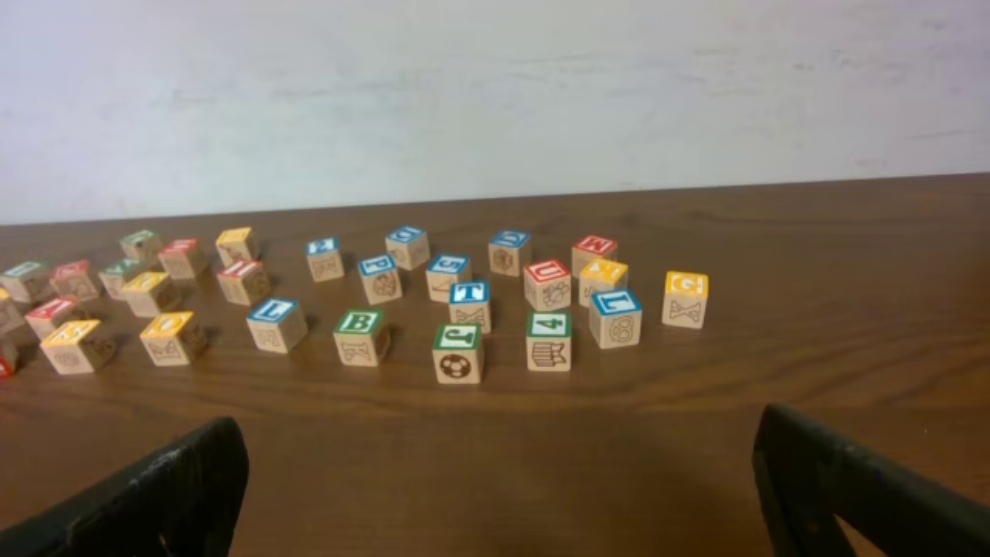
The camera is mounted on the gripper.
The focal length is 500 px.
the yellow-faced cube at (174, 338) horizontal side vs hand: left
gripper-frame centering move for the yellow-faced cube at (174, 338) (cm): left 23.9, down 12.7
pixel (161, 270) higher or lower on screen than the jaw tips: higher
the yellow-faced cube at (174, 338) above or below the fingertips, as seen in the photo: above
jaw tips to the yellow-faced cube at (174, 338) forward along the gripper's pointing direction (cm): 24.8
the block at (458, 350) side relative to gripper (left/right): left
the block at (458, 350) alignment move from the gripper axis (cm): left 2.2, down 11.3
